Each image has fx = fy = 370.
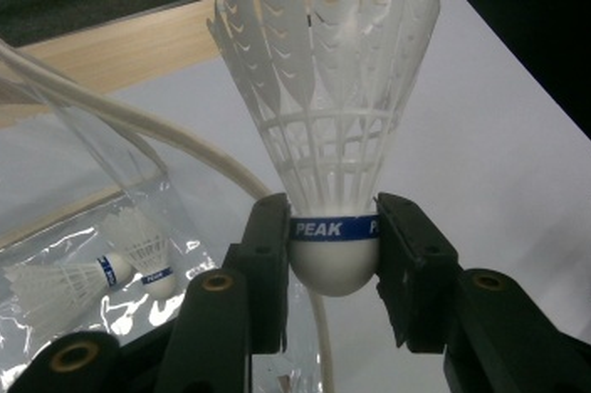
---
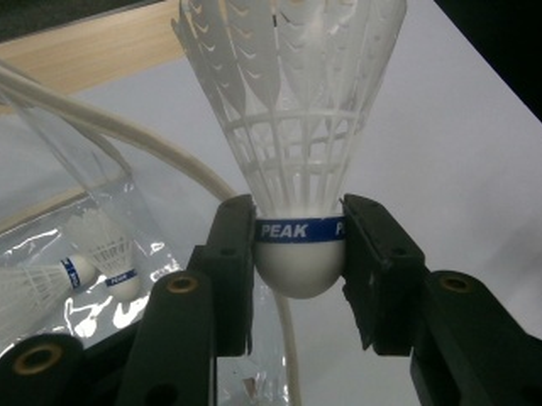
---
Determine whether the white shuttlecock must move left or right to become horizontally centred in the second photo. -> right
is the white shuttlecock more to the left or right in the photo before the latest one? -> left
